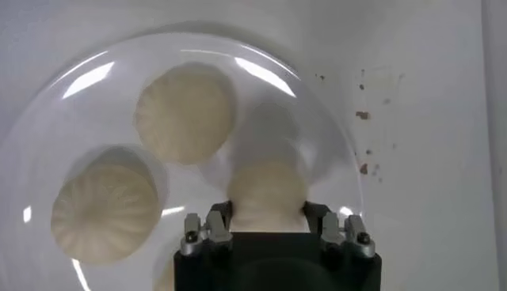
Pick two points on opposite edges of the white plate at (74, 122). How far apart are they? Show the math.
Actual span ≈ 17.2 cm
Edge pixels: (114, 45), (181, 230)
Span in the image = √((181 − 114)² + (230 − 45)²) = 197 px
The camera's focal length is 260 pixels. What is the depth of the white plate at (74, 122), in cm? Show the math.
Distance from the camera = focal length × actual span ÷ span in the image = 260 × 17.2 ÷ 197 = 22.7 cm
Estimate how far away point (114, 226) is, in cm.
19.8
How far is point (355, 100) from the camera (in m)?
0.271
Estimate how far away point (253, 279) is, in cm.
12.5
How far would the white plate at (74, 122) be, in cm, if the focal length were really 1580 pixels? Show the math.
Distance from the camera = focal length × actual span ÷ span in the image = 1580 × 17.2 ÷ 197 = 137.9 cm
